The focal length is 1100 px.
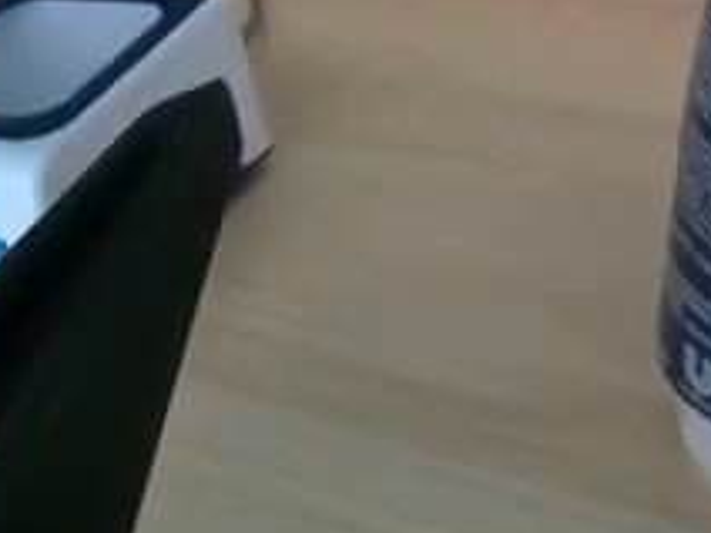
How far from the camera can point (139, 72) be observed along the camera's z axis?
0.35 meters

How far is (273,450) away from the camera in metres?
0.30

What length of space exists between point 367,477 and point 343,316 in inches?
2.68

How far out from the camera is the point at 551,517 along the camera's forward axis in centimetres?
25.9

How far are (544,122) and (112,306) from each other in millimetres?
347

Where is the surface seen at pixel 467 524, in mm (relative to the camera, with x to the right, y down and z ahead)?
(27, 60, 264)

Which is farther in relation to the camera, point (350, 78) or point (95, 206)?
point (350, 78)

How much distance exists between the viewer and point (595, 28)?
48.4 centimetres

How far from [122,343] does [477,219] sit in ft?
0.93

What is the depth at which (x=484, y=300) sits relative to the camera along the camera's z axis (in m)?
0.34

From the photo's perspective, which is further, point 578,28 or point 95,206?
point 578,28

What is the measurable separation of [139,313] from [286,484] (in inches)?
7.61

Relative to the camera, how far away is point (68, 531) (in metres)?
0.09

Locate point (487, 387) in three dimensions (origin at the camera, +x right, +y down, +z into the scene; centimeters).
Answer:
(3.7, 3.3, 30.1)

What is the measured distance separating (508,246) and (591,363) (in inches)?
2.62

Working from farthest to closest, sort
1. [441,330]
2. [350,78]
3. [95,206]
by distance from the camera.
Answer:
[350,78]
[441,330]
[95,206]

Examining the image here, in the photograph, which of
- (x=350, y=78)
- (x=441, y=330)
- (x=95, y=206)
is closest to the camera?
(x=95, y=206)

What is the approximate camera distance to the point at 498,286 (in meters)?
0.34

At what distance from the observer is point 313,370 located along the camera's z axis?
1.051ft

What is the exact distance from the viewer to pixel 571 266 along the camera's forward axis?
341 millimetres

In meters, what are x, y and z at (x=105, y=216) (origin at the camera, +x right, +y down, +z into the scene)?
(-0.021, -0.005, 0.103)

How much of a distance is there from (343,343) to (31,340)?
0.23m
